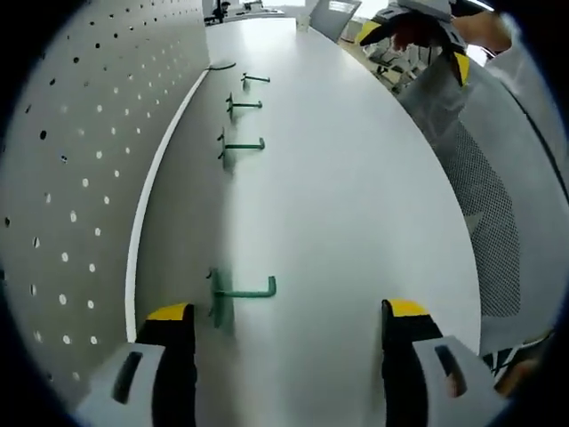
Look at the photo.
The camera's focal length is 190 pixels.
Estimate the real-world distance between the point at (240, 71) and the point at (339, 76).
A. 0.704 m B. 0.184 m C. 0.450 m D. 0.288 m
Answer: B.
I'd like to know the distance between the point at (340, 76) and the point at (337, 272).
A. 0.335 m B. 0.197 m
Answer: A.
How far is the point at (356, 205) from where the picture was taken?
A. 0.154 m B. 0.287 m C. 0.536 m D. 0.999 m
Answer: A.
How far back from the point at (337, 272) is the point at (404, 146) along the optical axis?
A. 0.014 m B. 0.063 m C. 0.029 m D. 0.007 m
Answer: B.
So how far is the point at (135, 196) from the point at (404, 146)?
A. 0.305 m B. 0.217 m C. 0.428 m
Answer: A.
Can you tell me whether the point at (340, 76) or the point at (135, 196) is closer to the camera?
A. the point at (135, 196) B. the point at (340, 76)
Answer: A.
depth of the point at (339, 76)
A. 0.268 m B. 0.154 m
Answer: A.
